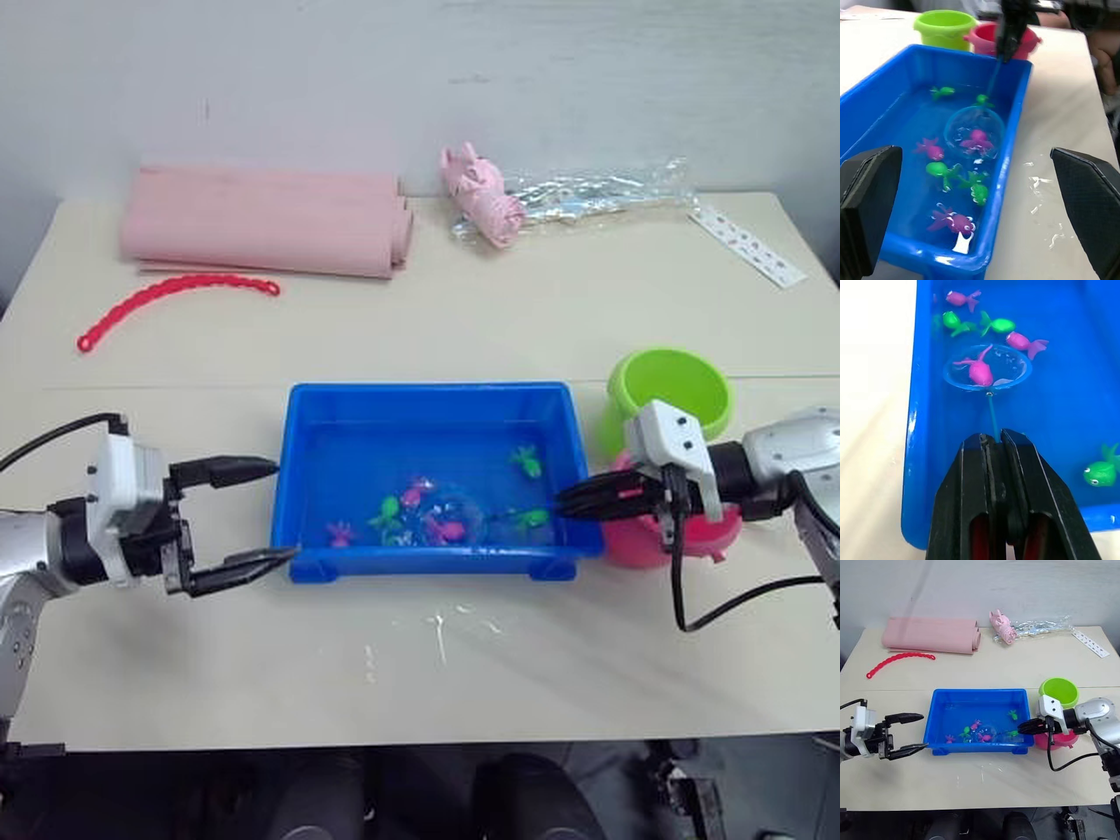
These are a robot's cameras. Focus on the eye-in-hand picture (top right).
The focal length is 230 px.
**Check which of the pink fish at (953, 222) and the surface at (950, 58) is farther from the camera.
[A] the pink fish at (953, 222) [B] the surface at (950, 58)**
B

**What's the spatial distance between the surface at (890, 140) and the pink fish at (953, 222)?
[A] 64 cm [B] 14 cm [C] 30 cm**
B

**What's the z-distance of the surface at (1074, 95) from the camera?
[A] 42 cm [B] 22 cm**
A

